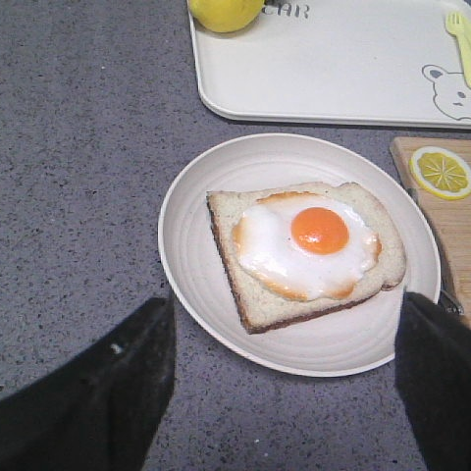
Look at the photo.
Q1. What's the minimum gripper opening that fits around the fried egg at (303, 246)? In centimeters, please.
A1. 8.9

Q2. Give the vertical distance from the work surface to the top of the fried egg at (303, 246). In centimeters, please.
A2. 3.1

